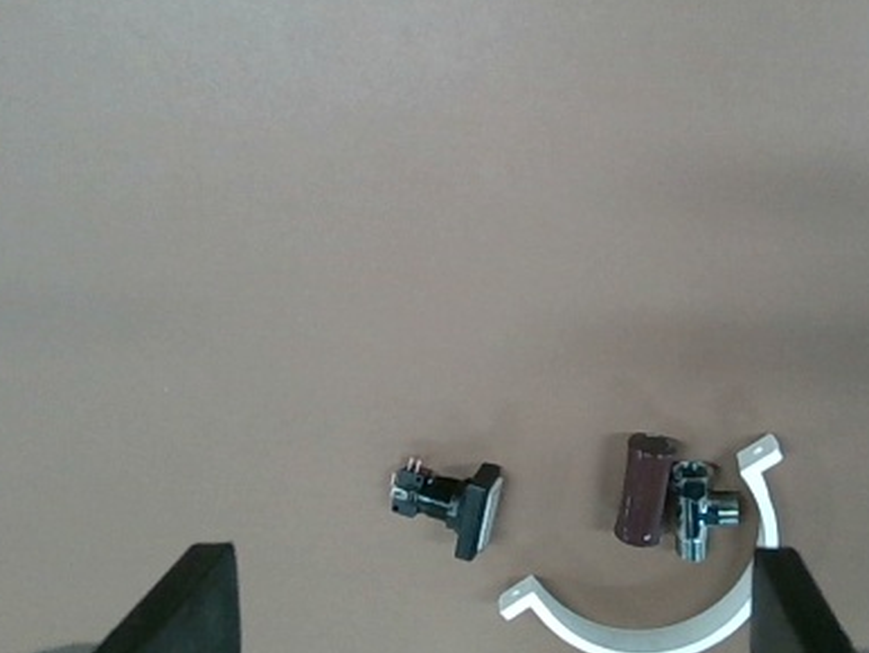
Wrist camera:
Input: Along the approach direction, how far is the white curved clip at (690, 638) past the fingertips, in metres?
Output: 0.359
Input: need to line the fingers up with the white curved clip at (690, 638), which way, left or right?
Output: right
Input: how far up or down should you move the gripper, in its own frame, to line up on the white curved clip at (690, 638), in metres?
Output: 0.201 down
